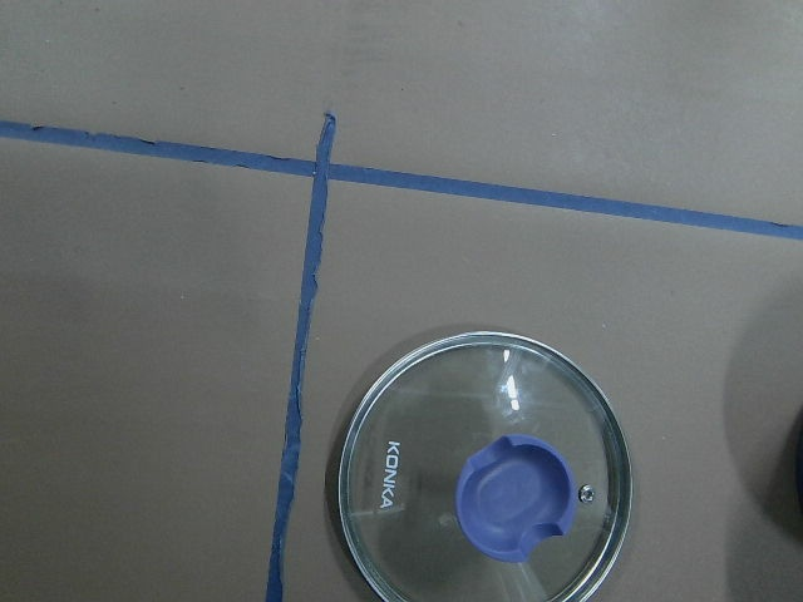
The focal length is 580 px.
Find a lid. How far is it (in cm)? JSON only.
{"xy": [486, 488], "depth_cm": 29.6}
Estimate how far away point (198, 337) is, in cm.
33.3
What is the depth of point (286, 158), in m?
0.35
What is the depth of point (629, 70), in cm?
39.1
